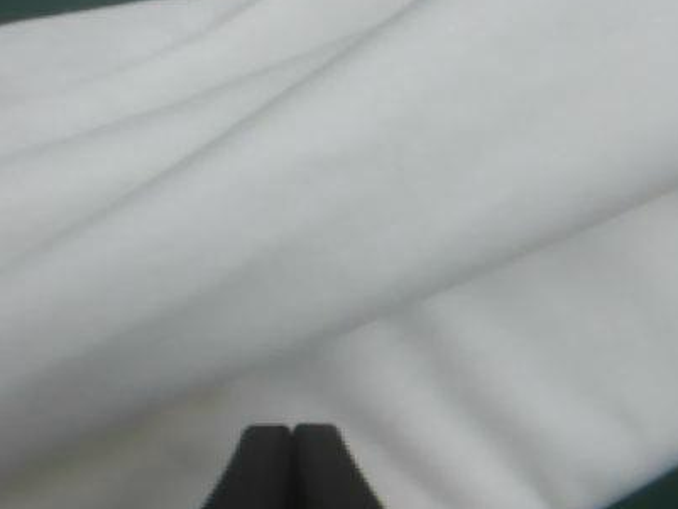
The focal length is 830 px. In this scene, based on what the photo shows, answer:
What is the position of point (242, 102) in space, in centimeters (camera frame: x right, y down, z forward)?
(-1.9, -3.0, 16.4)

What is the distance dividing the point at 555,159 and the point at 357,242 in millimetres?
43

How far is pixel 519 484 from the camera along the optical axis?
18.5 cm

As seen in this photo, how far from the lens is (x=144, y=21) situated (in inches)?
6.27

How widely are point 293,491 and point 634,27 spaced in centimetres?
12.3

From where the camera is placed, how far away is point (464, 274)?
17.1 centimetres

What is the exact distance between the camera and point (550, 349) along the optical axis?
0.18 metres

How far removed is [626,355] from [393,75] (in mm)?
82

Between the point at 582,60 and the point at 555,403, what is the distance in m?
0.07

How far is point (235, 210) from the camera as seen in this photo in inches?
6.04

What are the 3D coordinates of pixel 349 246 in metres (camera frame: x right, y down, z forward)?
(0.002, -0.002, 0.161)

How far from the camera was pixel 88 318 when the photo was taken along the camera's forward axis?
0.488ft

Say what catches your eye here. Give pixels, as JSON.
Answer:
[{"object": "T-shirt", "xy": [349, 205]}]

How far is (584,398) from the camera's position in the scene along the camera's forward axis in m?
0.19

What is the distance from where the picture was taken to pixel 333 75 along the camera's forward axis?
0.16 meters
